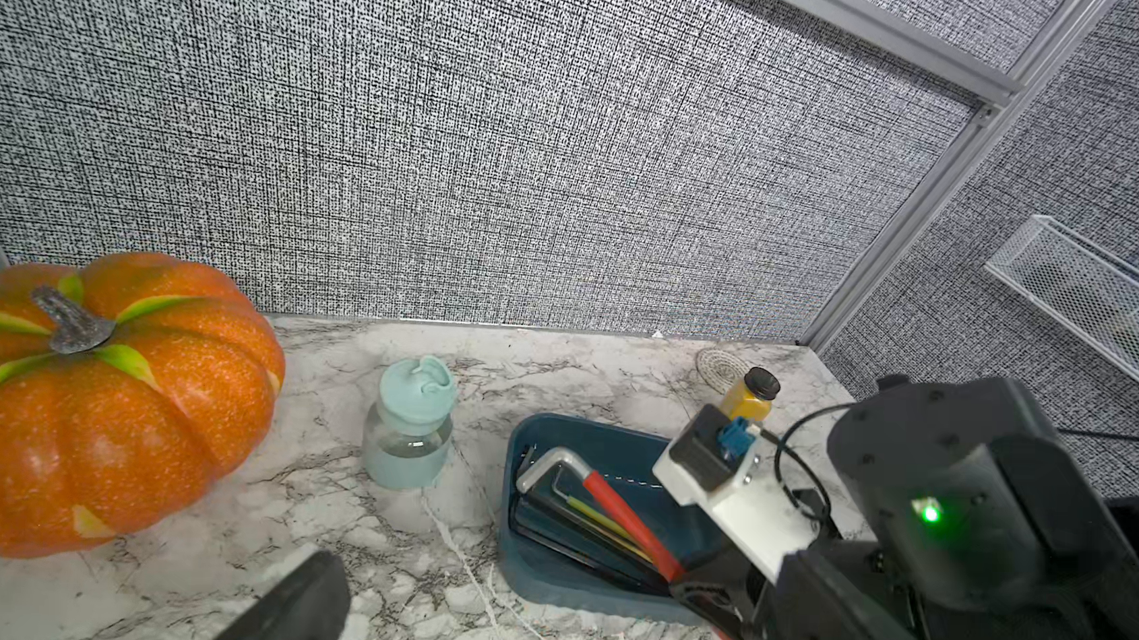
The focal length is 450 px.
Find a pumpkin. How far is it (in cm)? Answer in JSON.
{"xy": [69, 424], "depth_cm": 26.8}
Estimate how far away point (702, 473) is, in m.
0.247
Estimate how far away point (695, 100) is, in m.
0.565
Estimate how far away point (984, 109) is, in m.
0.681
